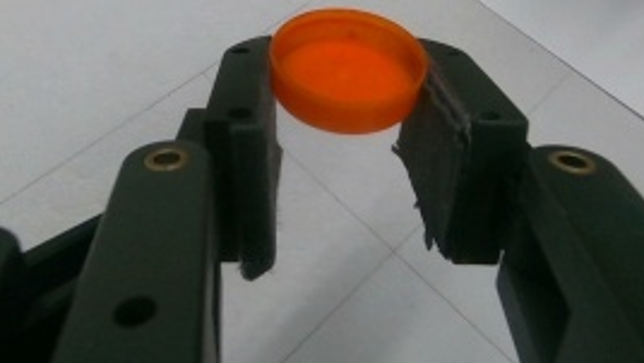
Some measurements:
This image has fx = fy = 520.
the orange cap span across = 32 millimeters
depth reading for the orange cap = 112 millimeters
